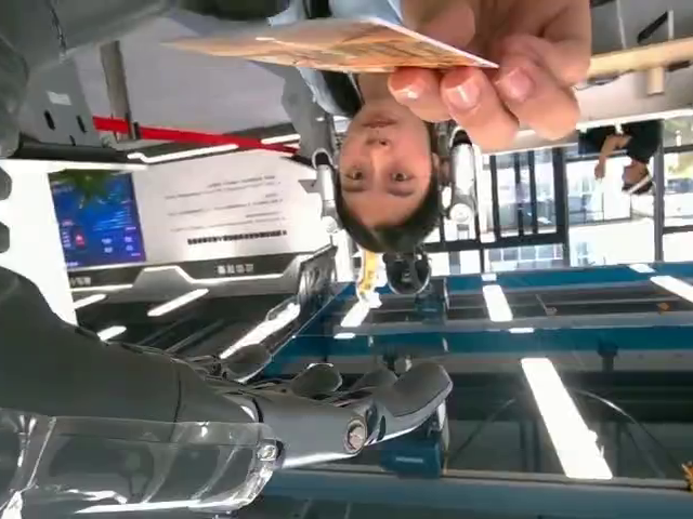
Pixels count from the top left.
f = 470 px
The camera sees the spot at column 75, row 105 at a depth of 125 centimeters.
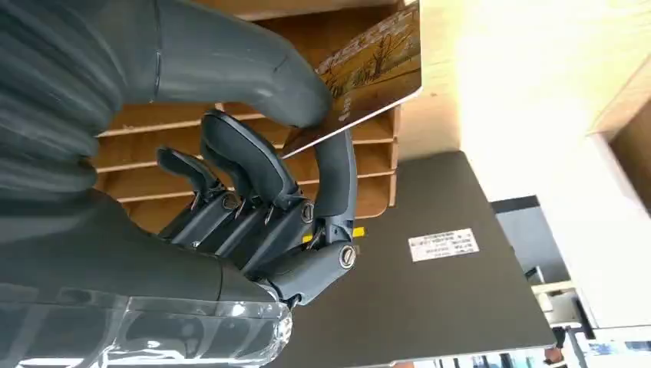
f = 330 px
The camera sees the spot at column 196, row 111 at a depth of 19 centimeters.
